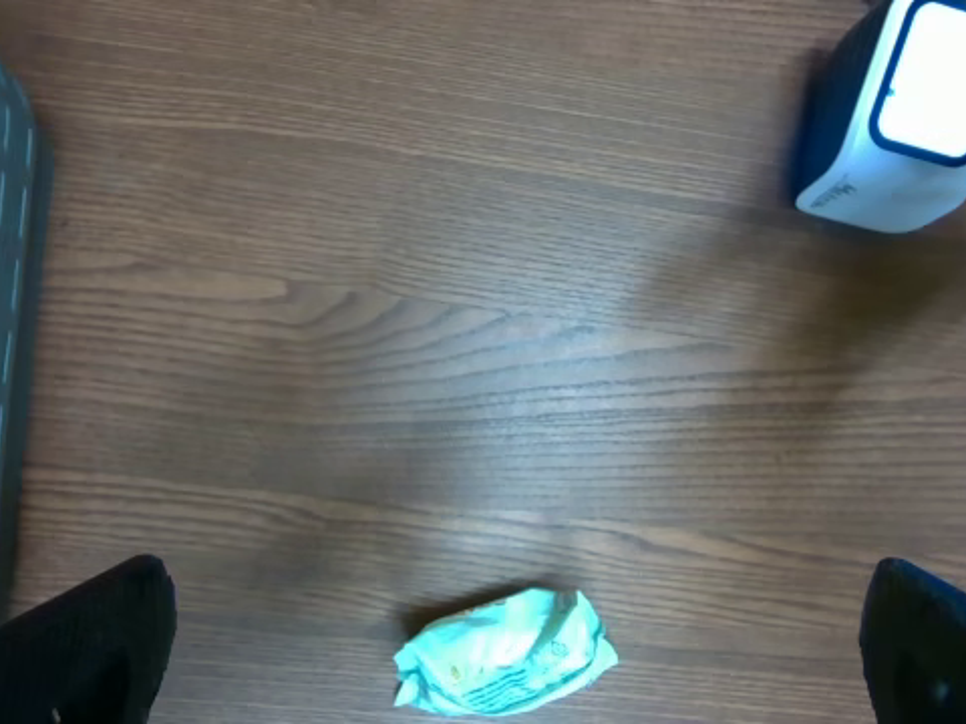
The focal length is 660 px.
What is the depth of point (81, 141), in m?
0.38
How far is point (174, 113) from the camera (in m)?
0.38
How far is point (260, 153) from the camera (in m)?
0.39
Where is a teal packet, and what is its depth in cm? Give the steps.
Location: (502, 656)
Opposite edges: (398, 693), (602, 625)
Apparent size = sqrt((602 - 398)^2 + (693 - 625)^2) = 215 px
Physical size ≈ 11.6 cm
Distance = focal length * physical size / apparent size = 660 * 11.6 / 215 = 35.6 cm
